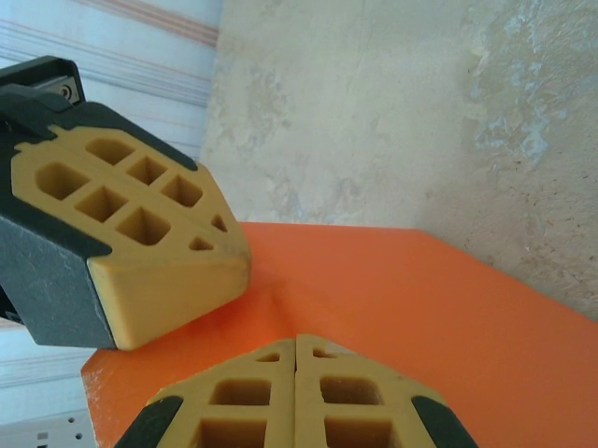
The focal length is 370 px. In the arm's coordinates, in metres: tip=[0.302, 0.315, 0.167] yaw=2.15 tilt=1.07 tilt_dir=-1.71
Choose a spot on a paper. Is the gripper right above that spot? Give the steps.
Paper: pixel (420, 308)
Spot straight below the gripper: (386, 341)
Offset right in the picture ~ -0.008 m (as if seen from straight overhead; perspective puts the point's pixel right of the landing spot)
Offset up in the picture ~ 0.009 m
Picture right, in the arm's axes = (cos(yaw), sin(yaw)) = (cos(2.15), sin(2.15)) = (-0.547, 0.837)
Picture up, in the arm's axes = (-sin(yaw), cos(yaw)) = (-0.837, -0.547)
Move = offset right * picture right + offset up * picture up = -0.008 * (-0.547, 0.837) + 0.009 * (-0.837, -0.547) = (-0.003, -0.012) m
New position = tip + move = (0.302, 0.315) + (-0.003, -0.012) = (0.299, 0.303) m
Length of the move = sqrt((-0.003)**2 + (-0.012)**2) = 0.012 m
Lined up (within 0.02 m)? 0.012 < 0.02, so yes
